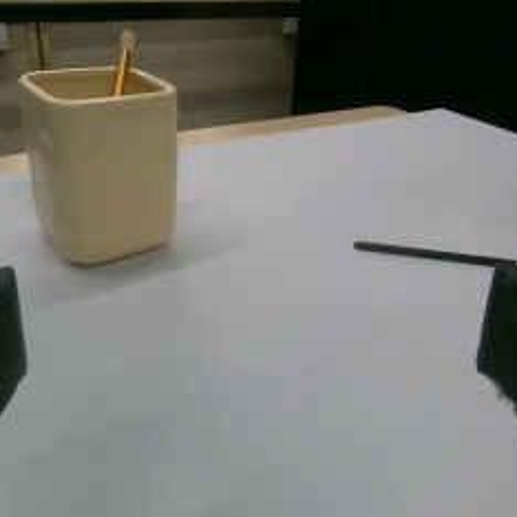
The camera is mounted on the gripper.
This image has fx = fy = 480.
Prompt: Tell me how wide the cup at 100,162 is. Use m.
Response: 0.093m

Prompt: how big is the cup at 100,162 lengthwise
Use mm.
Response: 137mm

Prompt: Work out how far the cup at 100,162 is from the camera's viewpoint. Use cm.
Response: 27.8cm

